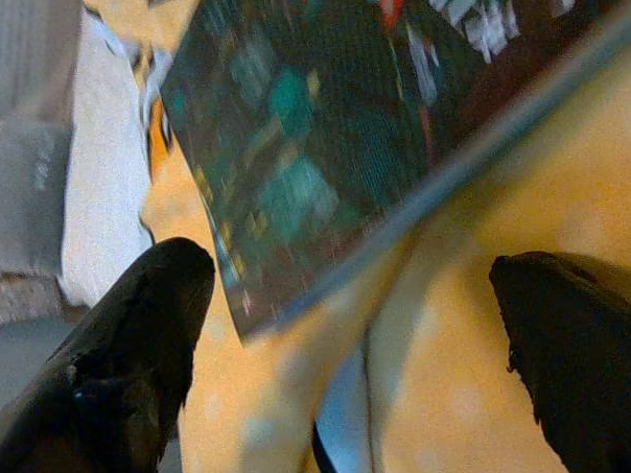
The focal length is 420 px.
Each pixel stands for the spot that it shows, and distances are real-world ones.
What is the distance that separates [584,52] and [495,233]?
0.144ft

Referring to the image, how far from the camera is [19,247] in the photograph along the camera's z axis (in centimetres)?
105.2

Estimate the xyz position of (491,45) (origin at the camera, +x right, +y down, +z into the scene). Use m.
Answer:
(0.036, -0.039, 0.085)

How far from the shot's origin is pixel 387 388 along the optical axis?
13.0 cm

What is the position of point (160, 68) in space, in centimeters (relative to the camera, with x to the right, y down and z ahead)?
(-9.8, -10.6, 26.5)

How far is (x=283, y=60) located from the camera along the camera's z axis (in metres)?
0.134

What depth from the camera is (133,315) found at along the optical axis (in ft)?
0.228

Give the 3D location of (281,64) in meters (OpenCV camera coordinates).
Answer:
(-0.011, -0.055, 0.135)

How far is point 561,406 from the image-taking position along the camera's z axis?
0.075 m

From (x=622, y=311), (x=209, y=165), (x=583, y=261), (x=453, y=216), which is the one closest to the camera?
(x=622, y=311)

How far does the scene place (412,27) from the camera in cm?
9.9

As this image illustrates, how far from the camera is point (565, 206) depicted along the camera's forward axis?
0.090 m

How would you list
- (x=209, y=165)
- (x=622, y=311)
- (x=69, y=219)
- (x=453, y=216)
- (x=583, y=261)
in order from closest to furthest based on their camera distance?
(x=622, y=311) < (x=583, y=261) < (x=453, y=216) < (x=209, y=165) < (x=69, y=219)

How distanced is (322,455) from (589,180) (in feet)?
0.384

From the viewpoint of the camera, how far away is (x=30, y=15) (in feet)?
3.703

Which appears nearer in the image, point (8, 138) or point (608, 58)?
point (608, 58)

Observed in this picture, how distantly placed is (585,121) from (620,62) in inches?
0.46

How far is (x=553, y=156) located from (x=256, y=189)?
0.287 feet

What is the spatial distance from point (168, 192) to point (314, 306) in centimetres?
12.9

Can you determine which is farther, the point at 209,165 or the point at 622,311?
the point at 209,165

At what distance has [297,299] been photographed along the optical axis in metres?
0.125

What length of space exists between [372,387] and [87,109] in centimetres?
101.3
